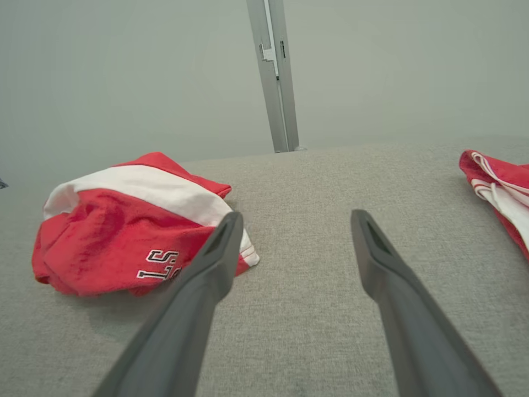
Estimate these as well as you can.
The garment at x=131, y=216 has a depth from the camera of 19 cm.
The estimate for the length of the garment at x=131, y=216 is 16 cm.
